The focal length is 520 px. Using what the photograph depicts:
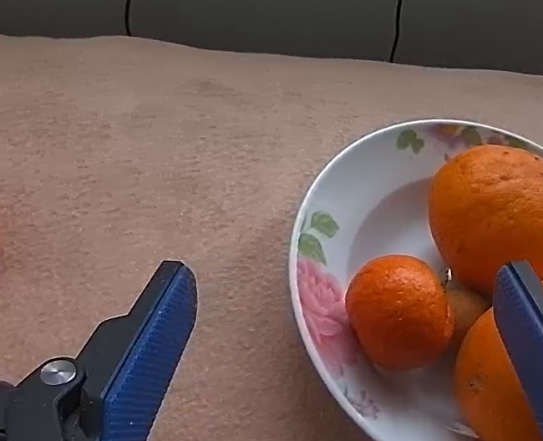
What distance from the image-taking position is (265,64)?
0.296 m

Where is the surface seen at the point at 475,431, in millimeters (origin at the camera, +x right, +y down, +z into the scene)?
(66, 75, 157)

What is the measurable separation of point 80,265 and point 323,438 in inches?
4.66

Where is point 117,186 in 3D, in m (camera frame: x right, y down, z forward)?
(-0.072, -0.014, 0.231)

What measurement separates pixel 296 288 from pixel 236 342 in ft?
0.126

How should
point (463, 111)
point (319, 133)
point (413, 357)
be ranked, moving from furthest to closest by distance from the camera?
point (463, 111)
point (319, 133)
point (413, 357)

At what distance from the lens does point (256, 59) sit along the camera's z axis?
297 millimetres

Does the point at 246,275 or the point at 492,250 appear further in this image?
the point at 246,275

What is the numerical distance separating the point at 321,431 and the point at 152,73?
0.663ft

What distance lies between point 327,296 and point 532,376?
0.108m

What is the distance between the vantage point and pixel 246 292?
8.29 inches

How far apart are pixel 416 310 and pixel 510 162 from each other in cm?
7.6

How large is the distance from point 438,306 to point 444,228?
44 millimetres

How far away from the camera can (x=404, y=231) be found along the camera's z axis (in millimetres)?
228

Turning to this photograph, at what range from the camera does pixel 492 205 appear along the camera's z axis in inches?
7.08

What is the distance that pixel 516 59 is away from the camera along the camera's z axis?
0.486 metres

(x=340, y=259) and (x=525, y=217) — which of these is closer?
(x=525, y=217)

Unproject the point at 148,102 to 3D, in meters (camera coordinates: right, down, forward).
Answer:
(-0.066, -0.060, 0.262)

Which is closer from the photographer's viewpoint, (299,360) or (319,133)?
(299,360)

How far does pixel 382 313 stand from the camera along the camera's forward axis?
0.161 metres

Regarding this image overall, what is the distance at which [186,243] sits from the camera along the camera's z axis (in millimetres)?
220

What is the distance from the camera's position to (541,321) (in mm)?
87

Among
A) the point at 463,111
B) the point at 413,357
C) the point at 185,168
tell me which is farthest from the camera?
the point at 463,111
